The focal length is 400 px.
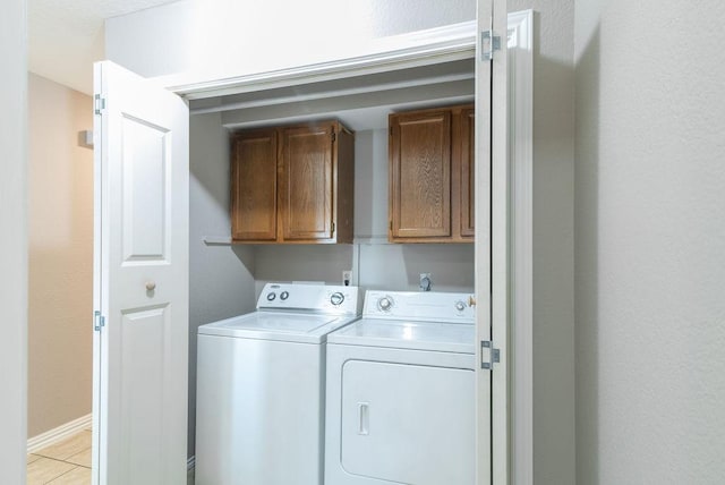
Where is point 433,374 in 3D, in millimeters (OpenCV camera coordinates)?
(320, 597, 1804)

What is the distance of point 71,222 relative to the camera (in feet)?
9.50

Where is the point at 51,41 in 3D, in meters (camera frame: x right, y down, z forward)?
(-1.77, -1.14, 2.27)

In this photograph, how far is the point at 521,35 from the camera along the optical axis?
4.53 ft

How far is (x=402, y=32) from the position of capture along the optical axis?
1.57m

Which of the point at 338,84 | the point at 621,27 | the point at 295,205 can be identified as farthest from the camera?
the point at 295,205

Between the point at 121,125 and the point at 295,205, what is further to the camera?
the point at 295,205

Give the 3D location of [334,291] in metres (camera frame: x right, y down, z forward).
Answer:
(-0.19, 0.33, 2.69)

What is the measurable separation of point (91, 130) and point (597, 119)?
3.31 metres

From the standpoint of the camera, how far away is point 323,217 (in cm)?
259

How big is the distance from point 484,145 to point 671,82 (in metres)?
0.48

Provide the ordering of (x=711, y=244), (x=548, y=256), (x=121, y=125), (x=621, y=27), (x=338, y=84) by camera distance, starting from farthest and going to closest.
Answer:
1. (x=338, y=84)
2. (x=121, y=125)
3. (x=548, y=256)
4. (x=621, y=27)
5. (x=711, y=244)

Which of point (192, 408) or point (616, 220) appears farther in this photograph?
point (192, 408)

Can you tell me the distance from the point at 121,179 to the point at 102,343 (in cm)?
65

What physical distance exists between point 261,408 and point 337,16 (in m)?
1.88

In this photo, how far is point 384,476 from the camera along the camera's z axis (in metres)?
1.86

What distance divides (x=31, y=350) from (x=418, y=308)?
8.35 feet

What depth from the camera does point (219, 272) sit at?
2.66 metres

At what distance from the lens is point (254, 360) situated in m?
2.08

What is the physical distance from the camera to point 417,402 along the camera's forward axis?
182 cm

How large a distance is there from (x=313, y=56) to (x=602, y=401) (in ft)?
5.09

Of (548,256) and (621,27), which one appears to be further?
(548,256)

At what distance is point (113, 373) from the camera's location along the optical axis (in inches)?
62.2
